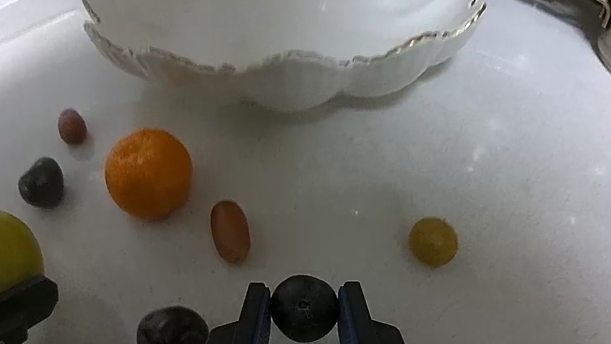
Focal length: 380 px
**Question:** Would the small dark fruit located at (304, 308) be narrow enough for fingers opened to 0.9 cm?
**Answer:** no

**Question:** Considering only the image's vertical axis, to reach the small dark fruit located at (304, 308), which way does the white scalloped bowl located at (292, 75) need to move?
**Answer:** down

